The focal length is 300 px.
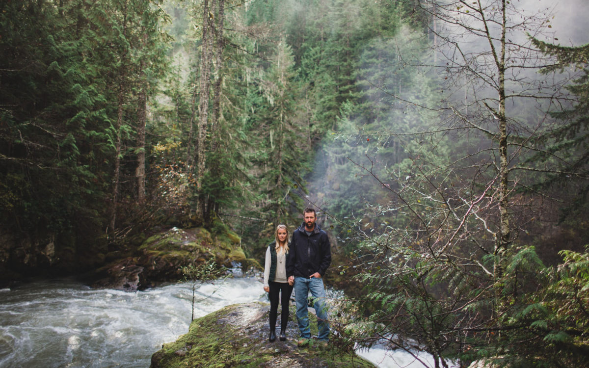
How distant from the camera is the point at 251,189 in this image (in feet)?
60.5

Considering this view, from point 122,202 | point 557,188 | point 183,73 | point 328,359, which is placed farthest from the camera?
point 183,73

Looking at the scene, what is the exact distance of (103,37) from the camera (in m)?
11.2

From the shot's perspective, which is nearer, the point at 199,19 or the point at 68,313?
the point at 68,313

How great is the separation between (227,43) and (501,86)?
15415 millimetres

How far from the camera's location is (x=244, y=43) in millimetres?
20016

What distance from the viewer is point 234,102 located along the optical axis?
19.3 metres

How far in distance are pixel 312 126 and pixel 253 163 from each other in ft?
41.7

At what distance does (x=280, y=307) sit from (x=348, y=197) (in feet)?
67.2

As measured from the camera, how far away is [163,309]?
8.47 m

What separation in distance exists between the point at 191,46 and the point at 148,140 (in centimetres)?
1028

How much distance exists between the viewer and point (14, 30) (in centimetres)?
802

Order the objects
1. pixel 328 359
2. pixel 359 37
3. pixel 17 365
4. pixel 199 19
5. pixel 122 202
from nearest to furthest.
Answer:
pixel 328 359 → pixel 17 365 → pixel 122 202 → pixel 199 19 → pixel 359 37

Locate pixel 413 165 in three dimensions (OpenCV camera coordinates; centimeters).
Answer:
(154, -25, 388)

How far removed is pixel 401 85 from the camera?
2544 cm

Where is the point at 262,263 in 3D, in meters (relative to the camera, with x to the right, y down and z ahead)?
(-2.15, 5.41, 20.20)

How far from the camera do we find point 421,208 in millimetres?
6418

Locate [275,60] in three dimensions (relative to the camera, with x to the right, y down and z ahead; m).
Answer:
(-1.28, -8.21, 19.73)

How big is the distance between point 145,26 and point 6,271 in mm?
10373

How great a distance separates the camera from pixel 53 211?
9.30 m

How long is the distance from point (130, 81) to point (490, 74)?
12462 millimetres

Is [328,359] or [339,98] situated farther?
[339,98]

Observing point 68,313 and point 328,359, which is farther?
point 68,313
